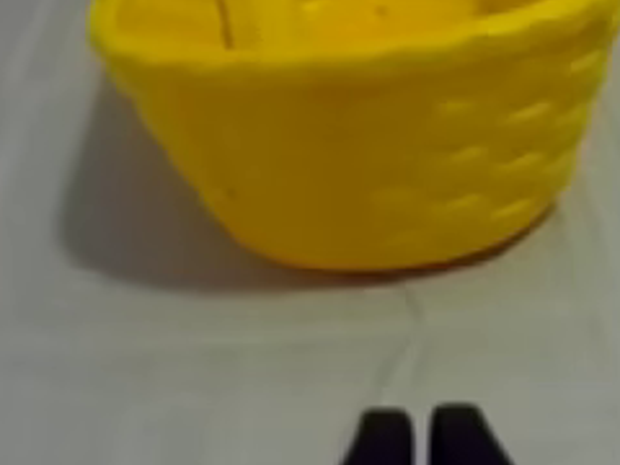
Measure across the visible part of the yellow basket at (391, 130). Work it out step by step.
True size ≈ 18.6 cm
Opposite edges: (89, 32), (618, 32)
Apparent size = 618 - 89 = 529 px
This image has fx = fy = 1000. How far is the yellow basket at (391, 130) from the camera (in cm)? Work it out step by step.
Depth = focal length · true size / apparent size = 1000 · 18.6 / 529 = 35.2 cm
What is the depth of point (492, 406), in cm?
34.9
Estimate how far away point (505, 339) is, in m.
0.369
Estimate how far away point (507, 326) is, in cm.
37.4
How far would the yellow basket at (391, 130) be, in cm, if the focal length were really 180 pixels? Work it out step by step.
Depth = focal length · true size / apparent size = 180 · 18.6 / 529 = 6.3 cm
